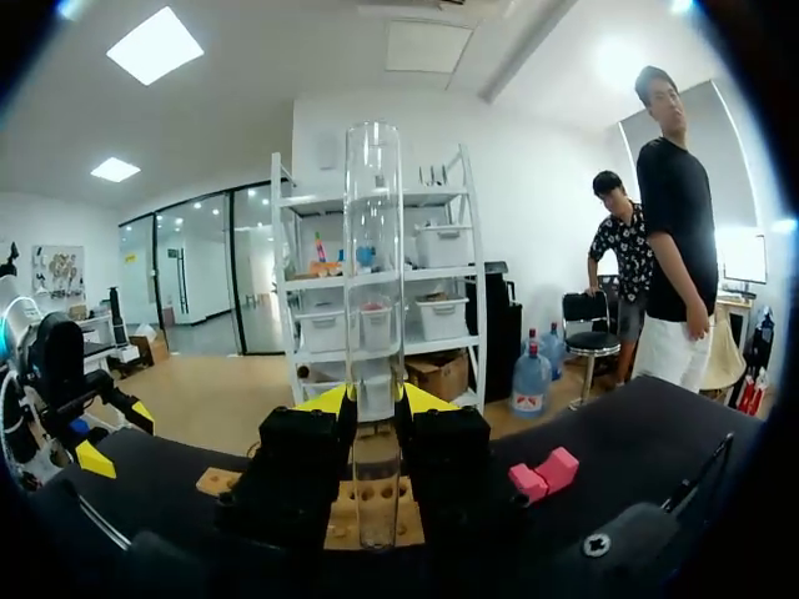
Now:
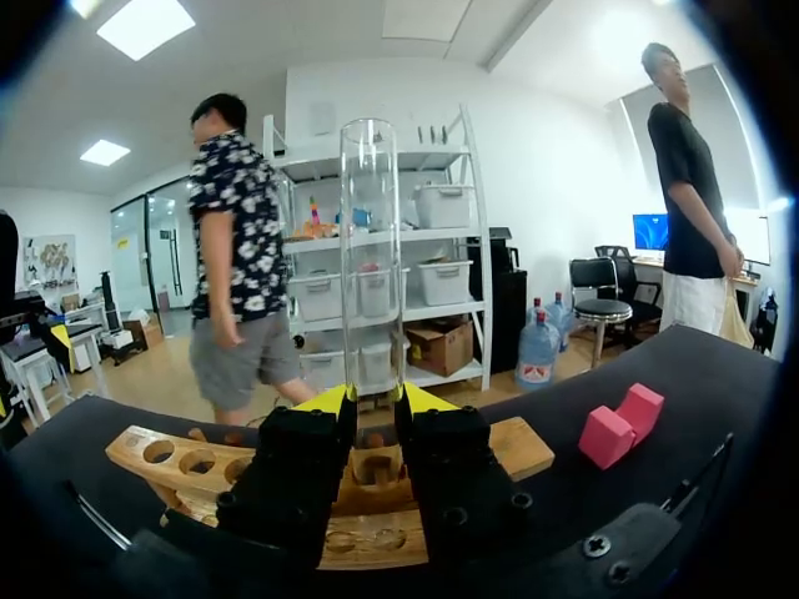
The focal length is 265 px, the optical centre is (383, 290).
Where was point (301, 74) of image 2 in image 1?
[307, 107]
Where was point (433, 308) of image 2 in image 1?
[431, 343]
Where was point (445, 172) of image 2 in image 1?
[445, 209]
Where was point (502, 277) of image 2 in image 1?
[498, 311]
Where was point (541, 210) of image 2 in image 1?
[538, 242]
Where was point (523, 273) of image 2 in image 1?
[519, 307]
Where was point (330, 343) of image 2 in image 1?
[333, 373]
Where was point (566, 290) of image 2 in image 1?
[559, 322]
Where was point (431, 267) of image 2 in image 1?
[428, 305]
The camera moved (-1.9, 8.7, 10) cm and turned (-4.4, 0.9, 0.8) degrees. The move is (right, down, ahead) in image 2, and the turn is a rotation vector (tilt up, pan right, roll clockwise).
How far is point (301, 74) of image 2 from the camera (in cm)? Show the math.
In image 1: (307, 107)
Lens distortion: too large to triangulate
Estimated depth ≈ 151.4 cm
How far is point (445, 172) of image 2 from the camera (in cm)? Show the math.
In image 1: (445, 209)
Lens distortion: too large to triangulate
Estimated depth ≈ 172.5 cm
